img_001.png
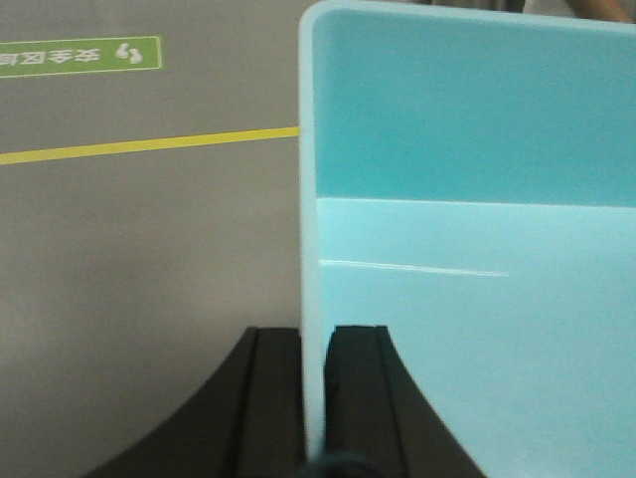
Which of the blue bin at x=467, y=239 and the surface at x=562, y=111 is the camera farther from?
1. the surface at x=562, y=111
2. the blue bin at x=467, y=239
2. the blue bin at x=467, y=239
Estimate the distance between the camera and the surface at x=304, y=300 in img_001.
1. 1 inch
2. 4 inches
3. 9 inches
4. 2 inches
2. 4 inches
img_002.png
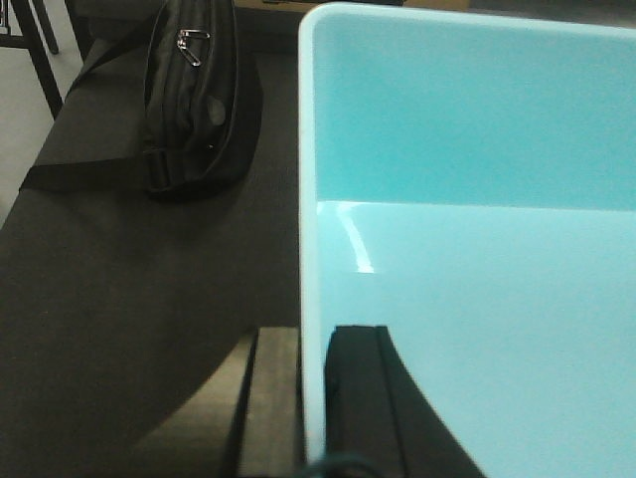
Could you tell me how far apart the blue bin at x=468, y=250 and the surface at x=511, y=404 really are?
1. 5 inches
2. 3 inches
2. 3 inches
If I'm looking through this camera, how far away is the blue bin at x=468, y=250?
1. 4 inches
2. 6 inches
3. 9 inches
3. 9 inches
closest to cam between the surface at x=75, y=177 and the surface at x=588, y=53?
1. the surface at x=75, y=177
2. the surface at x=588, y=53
2. the surface at x=588, y=53
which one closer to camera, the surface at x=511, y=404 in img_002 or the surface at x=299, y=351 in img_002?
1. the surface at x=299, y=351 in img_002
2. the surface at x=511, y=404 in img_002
1. the surface at x=299, y=351 in img_002
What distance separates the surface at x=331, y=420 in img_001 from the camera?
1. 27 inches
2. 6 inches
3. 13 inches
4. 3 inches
4. 3 inches
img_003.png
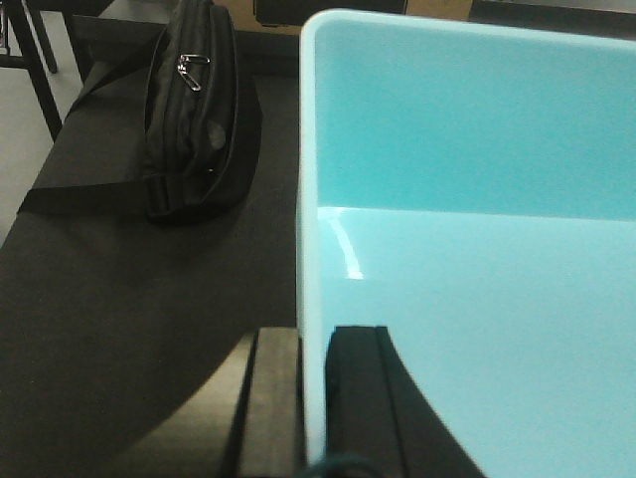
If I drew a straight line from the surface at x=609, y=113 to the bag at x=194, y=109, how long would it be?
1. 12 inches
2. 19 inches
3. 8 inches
2. 19 inches
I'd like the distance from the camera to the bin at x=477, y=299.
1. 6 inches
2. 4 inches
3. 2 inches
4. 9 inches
4. 9 inches
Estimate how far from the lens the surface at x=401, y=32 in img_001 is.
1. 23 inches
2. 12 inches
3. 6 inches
3. 6 inches
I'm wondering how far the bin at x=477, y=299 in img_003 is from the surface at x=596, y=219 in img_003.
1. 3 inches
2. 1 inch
1. 3 inches
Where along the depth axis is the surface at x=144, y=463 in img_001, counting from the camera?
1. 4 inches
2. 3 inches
2. 3 inches
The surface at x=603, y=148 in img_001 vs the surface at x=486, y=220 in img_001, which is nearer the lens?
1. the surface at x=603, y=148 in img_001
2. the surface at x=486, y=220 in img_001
1. the surface at x=603, y=148 in img_001
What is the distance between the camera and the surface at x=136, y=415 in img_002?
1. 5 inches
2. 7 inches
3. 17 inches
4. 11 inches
3. 17 inches
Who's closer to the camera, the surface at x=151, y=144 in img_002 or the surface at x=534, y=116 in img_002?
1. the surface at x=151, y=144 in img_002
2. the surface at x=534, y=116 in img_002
2. the surface at x=534, y=116 in img_002
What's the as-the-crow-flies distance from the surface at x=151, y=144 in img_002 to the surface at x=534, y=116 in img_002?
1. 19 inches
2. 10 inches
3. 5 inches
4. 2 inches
1. 19 inches
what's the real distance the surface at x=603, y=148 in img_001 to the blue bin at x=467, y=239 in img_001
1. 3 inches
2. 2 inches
1. 3 inches
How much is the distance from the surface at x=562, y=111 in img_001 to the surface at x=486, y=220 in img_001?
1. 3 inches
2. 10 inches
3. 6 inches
1. 3 inches
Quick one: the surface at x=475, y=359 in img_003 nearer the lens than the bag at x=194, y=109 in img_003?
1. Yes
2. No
1. Yes
